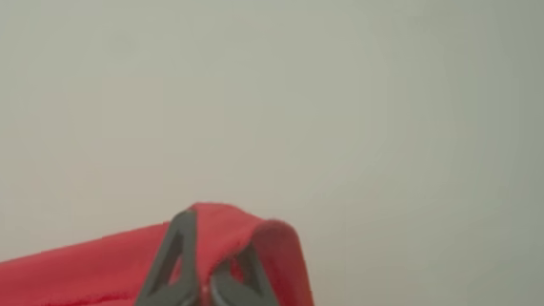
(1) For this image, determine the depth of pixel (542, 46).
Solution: Approximately 293 millimetres.
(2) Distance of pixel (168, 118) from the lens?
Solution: Approximately 331 millimetres.
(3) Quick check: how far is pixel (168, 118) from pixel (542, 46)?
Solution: Approximately 233 millimetres.
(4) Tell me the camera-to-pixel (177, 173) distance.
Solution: Approximately 331 millimetres.
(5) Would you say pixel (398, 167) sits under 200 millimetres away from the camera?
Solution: No.
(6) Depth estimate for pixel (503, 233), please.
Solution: Approximately 275 millimetres.
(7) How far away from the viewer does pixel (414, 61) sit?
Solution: Approximately 309 millimetres.
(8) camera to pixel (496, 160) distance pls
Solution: Approximately 295 millimetres.
